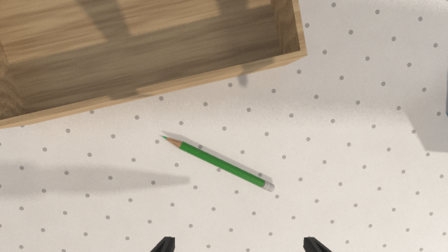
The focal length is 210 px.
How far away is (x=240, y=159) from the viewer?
188 millimetres

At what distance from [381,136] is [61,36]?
0.28 m

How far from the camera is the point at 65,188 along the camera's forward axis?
0.19 meters

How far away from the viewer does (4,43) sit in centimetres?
16.6

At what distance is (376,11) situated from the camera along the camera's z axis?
0.574ft

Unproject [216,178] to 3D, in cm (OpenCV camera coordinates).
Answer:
(-0.7, 4.8, 19.0)

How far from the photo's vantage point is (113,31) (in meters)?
0.17

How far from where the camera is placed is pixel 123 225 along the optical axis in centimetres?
19.3

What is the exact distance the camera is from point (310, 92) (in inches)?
7.17

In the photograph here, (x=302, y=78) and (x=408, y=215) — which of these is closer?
(x=302, y=78)

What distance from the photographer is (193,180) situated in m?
0.19

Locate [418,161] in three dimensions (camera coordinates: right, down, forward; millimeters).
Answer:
(180, 33, 194)

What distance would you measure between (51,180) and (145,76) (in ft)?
0.41

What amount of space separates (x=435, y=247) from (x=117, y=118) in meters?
0.33

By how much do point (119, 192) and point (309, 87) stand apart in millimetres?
191

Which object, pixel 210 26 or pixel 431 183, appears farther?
pixel 431 183

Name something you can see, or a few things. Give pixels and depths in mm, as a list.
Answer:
- pencil [222,164]: 181 mm
